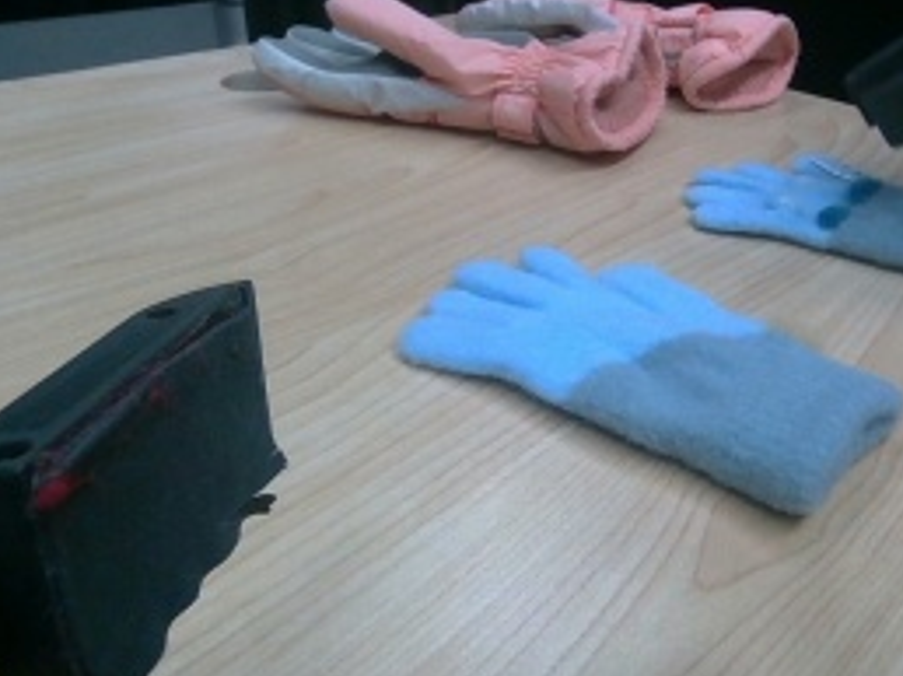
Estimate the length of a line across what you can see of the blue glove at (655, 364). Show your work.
Physical size: about 13.5 cm
Opposite edges: (451, 282), (867, 450)
Size in the image = sqrt((867 - 451)^2 + (450 - 282)^2) = 449 px
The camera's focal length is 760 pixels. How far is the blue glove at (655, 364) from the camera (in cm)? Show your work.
Depth = focal length * physical size / size in the image = 760 * 13.5 / 449 = 22.9 cm
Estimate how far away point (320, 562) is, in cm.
15.9
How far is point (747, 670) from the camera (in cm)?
14.2
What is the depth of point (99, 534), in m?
0.06
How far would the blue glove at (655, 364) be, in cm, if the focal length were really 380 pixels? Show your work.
Depth = focal length * physical size / size in the image = 380 * 13.5 / 449 = 11.4 cm
